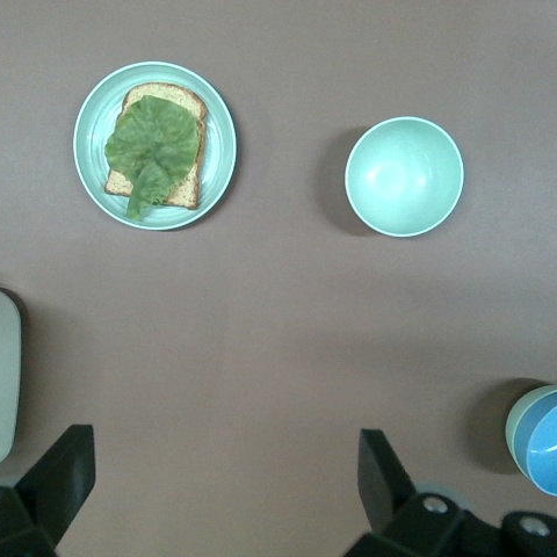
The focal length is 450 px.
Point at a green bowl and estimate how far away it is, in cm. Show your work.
Pixel: (405, 167)
Edge pixels: (404, 117), (404, 236)
Size in pixels = 236 - 117 = 119 px
Real size: about 13.5 cm
Distance from the camera = focal length * real size / size in pixels = 450 * 13.5 / 119 = 51.1 cm
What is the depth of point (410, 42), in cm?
54.4
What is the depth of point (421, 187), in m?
0.551
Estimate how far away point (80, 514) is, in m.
0.638
